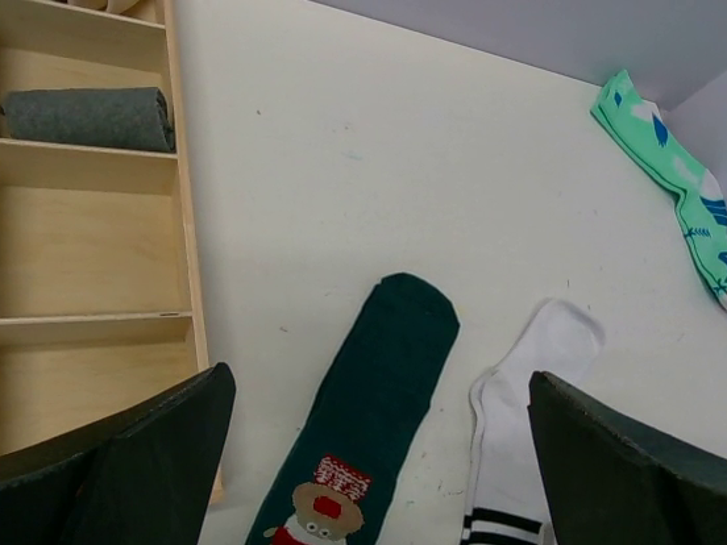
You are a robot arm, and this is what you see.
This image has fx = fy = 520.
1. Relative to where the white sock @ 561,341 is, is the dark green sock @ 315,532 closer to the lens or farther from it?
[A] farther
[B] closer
B
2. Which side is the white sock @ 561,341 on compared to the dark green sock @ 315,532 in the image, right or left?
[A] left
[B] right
B
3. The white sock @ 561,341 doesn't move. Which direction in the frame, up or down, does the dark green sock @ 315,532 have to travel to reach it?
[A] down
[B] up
B
